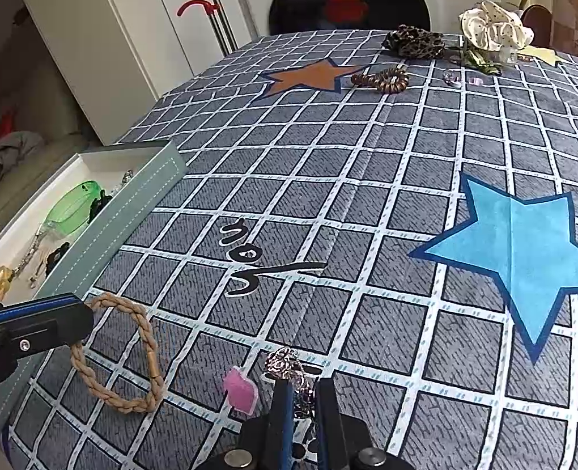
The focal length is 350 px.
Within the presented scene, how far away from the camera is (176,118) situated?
0.444m

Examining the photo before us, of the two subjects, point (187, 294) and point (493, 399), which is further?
point (187, 294)

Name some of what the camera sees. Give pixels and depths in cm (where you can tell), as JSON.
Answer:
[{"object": "silver chain trinket", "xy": [282, 361]}, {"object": "white tray", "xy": [26, 211], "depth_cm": 34.3}, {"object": "green bangle", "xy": [75, 211]}, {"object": "pink charm", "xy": [239, 389], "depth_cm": 15.2}, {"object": "braided tan bracelet", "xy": [122, 355]}, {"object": "blue checked tablecloth", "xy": [423, 187], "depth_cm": 22.0}]

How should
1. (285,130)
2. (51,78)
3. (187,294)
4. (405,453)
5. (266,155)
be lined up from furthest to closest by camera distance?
(51,78)
(285,130)
(266,155)
(187,294)
(405,453)

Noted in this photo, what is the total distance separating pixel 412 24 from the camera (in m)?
0.896

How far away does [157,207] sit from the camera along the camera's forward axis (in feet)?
0.933

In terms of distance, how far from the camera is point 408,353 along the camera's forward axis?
144 mm

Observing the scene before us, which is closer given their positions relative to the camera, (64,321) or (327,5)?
(64,321)

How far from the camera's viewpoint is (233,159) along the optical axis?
1.005 feet

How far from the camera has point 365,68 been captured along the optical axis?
0.402 meters

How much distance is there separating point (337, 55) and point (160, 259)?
0.404 metres

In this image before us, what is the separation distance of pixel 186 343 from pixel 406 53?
0.415 metres

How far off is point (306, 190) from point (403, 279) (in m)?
0.102

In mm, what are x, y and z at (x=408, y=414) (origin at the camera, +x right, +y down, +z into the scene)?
(50, 72, 124)

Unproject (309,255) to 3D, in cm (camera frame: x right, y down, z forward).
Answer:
(1.2, 1.2, 20.0)

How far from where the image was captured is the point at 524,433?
101 millimetres

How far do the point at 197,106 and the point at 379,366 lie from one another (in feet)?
1.374

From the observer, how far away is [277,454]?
73mm
